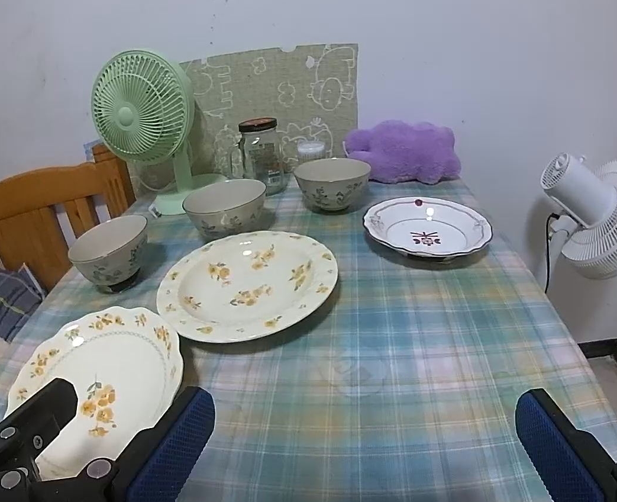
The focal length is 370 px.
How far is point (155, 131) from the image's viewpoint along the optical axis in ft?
1.81

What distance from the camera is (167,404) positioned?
0.26 m

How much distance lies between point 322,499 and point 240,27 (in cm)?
78.7

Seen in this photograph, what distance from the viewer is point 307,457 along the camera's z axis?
240mm

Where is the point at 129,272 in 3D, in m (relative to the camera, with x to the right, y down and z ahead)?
(-0.241, 0.023, 0.445)

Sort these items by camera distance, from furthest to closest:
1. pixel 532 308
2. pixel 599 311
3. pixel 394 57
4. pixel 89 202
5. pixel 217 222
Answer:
pixel 599 311 > pixel 89 202 > pixel 394 57 > pixel 217 222 > pixel 532 308

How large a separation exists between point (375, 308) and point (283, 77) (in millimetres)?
546

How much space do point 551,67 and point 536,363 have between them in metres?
0.69

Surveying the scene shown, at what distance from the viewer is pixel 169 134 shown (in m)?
0.57

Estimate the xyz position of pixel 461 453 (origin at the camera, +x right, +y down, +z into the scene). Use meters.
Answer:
(0.110, 0.150, 0.223)

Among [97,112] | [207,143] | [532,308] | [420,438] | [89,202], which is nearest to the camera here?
[420,438]

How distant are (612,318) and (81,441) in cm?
143.6

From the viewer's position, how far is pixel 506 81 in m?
0.64

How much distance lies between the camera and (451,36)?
0.62 meters

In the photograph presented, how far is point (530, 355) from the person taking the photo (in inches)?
11.51

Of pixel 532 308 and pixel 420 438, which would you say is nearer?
pixel 420 438

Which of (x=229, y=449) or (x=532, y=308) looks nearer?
(x=229, y=449)

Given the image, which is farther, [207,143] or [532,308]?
[207,143]

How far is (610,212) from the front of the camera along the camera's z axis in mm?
542

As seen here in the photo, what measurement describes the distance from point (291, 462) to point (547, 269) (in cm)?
70.6

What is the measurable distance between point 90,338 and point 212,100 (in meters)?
0.57

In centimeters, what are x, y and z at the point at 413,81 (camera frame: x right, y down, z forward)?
(20.4, -35.6, 67.9)

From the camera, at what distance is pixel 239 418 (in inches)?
10.90
